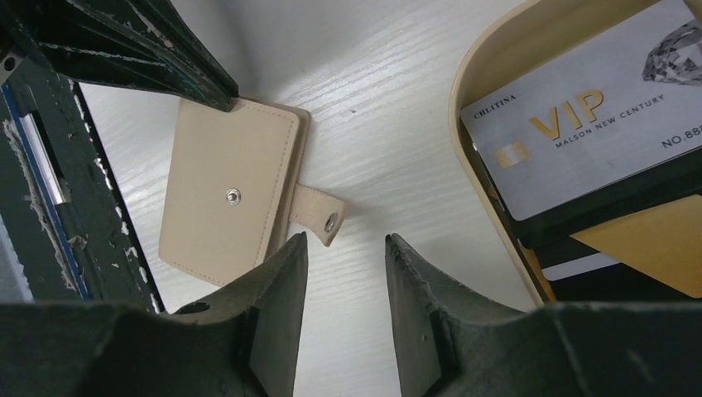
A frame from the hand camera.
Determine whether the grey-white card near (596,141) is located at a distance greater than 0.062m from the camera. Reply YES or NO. YES
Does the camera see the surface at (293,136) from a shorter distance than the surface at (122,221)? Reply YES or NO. YES
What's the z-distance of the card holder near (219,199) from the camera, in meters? about 0.199m
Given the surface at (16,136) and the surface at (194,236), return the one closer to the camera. the surface at (194,236)
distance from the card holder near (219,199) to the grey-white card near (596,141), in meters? about 0.180m
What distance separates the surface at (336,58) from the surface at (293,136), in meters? about 0.047m
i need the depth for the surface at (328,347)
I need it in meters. about 0.206m
